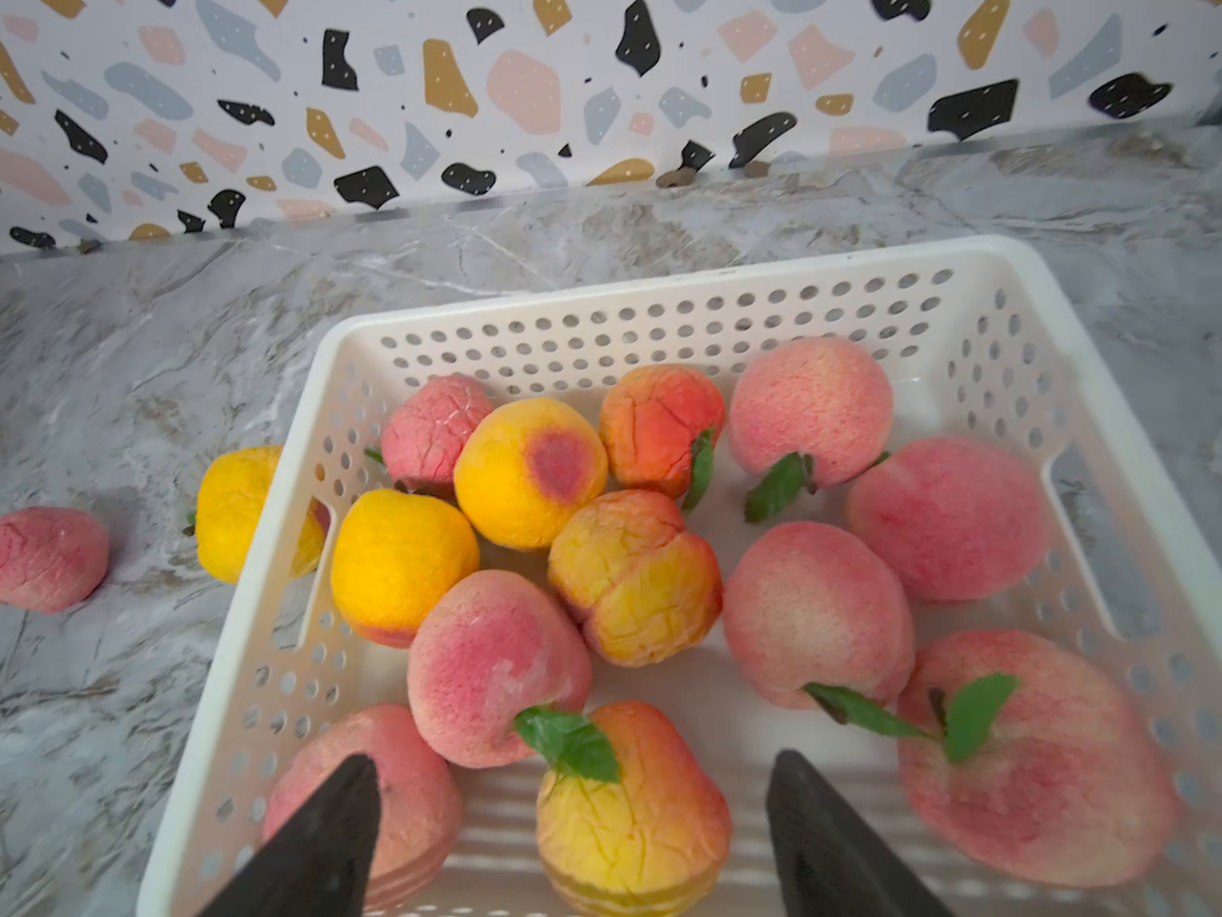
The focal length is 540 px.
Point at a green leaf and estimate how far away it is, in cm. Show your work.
Location: (561, 735)
Edges: (533, 707), (611, 783)
Size in the image = √((611 − 533)² + (783 − 707)²) = 109 px
True size ≈ 3.6 cm
Distance from the camera = focal length × true size / size in the image = 540 × 3.6 / 109 = 17.8 cm
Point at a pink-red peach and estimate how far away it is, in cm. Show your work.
Location: (1060, 808)
Edges: (985, 863), (1086, 661)
Size in the image = √((1086 − 985)² + (863 − 661)²) = 226 px
True size ≈ 6.8 cm
Distance from the camera = focal length × true size / size in the image = 540 × 6.8 / 226 = 16.2 cm
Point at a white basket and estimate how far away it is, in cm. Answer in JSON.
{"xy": [960, 310], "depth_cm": 25.8}
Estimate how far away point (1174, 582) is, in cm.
16.7
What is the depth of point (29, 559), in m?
0.299
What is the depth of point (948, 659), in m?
0.189
